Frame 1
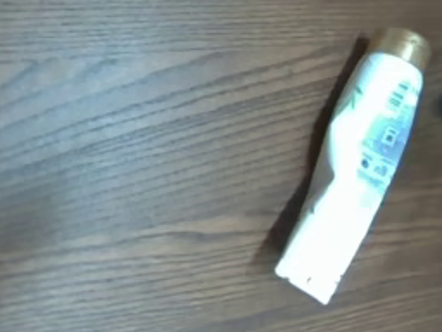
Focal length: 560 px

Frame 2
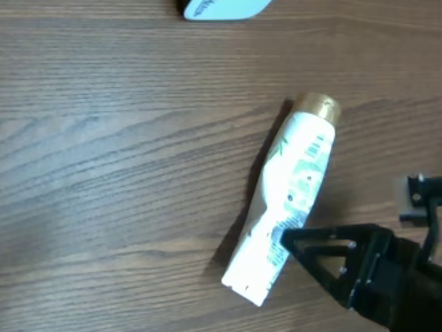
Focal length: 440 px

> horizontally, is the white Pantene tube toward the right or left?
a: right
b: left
a
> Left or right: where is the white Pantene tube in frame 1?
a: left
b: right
b
